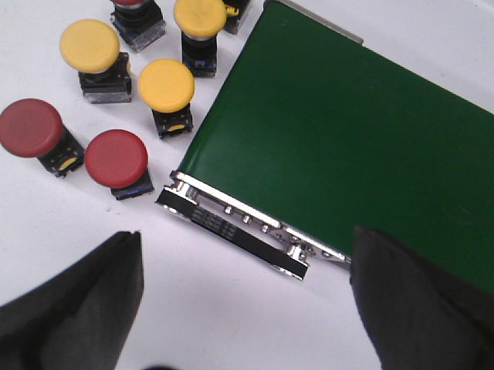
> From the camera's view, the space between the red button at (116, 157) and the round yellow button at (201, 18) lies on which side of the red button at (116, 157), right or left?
Right.
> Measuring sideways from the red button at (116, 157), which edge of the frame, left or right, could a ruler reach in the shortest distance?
Left.
